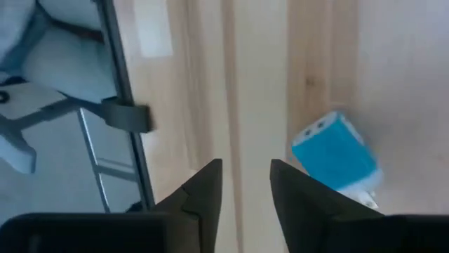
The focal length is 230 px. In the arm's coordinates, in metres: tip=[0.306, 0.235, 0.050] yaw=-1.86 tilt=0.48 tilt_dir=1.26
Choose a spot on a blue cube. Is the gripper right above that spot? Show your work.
Blue cube: pixel (336, 158)
Spot straight below the gripper: (280, 128)
Error right in the image ~ 0.038 m
Error up in the image ~ -0.001 m
Image right, in the arm's axes = (cos(yaw), sin(yaw)) = (cos(-1.86), sin(-1.86)) = (-0.285, -0.958)
Image up, in the arm's axes = (-sin(yaw), cos(yaw)) = (0.958, -0.285)
Move = error right * image right + error up * image up = 0.038 * (-0.285, -0.958) + (-0.001) * (0.958, -0.285) = (-0.012, -0.036) m
New position = tip + move = (0.306, 0.235) + (-0.012, -0.036) = (0.294, 0.199) m
Length of the move = sqrt((-0.012)**2 + (-0.036)**2) = 0.038 m
Lined up (within 0.02 m)? 0.038 >= 0.02, so no
